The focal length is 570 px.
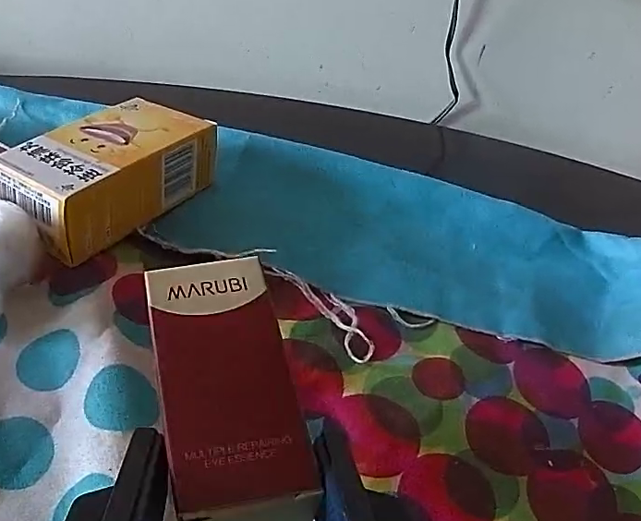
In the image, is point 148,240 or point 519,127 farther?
point 519,127

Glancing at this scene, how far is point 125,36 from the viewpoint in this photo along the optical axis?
33.3 cm

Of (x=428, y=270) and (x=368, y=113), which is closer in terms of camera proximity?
(x=428, y=270)

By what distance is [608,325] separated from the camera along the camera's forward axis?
213 mm

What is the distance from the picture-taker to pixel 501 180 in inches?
11.85

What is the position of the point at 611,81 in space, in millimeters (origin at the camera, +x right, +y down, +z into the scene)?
(184, -112, 310)

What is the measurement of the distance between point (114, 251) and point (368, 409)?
0.11 m

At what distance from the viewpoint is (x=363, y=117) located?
33.7 centimetres

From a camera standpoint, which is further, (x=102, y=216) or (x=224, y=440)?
(x=102, y=216)

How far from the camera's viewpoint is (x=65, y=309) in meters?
0.18

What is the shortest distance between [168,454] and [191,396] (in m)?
0.01

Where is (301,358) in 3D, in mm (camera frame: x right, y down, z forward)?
(-6, 32, 182)

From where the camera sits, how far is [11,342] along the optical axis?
169 millimetres

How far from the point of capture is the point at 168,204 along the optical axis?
0.748 ft

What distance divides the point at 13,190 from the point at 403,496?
0.555 ft

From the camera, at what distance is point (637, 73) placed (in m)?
0.30

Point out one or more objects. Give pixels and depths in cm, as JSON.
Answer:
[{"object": "yellow box", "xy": [110, 184], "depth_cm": 19.3}, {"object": "red MARUBI box", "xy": [221, 378], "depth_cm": 11.2}]

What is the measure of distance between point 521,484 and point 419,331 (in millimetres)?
67
